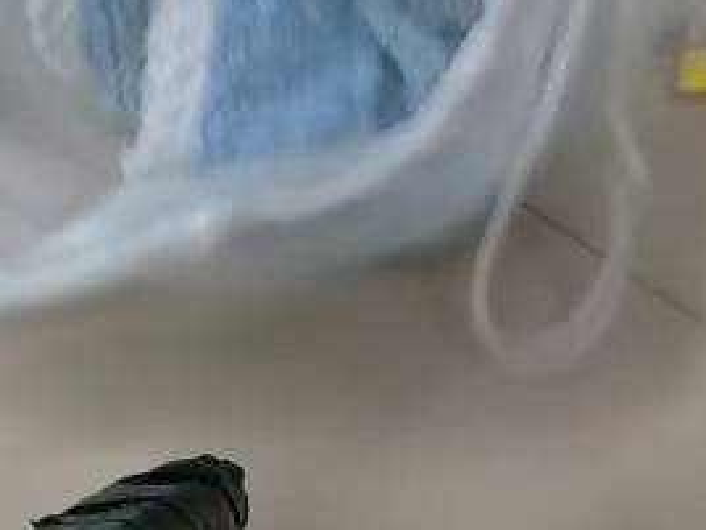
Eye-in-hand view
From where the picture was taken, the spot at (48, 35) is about 0.205 meters away.
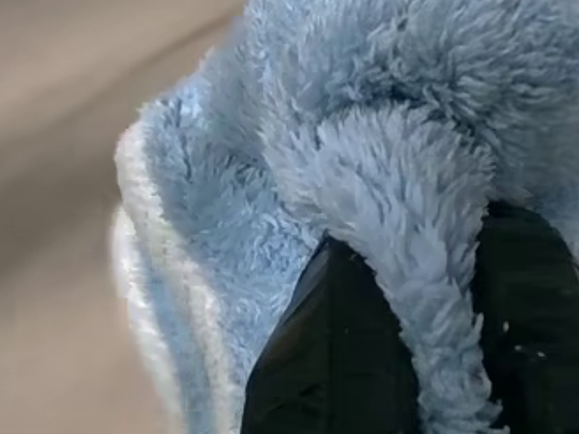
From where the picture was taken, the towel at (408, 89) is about 0.076 meters away.
